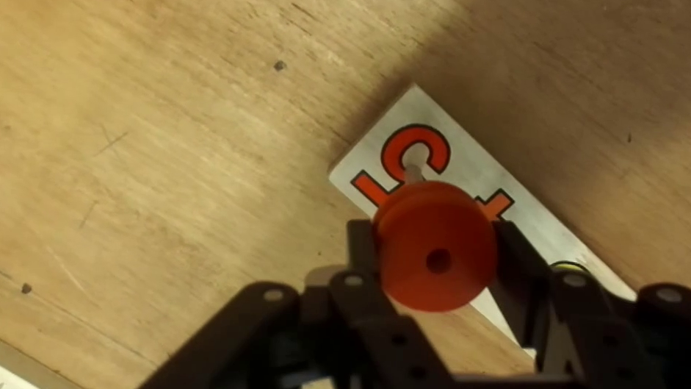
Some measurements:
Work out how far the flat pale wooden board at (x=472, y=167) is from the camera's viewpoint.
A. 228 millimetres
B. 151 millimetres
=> A.
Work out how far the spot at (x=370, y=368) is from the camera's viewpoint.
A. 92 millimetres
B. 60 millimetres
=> A.
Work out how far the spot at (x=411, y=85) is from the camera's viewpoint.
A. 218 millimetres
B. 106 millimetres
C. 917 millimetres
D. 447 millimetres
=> A.
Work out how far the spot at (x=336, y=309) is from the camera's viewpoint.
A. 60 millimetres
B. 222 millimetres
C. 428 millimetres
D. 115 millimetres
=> D.
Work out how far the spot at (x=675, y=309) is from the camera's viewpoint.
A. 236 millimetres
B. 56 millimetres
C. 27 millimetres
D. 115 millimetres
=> D.
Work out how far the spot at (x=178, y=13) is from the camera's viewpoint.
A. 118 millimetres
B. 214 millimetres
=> B.
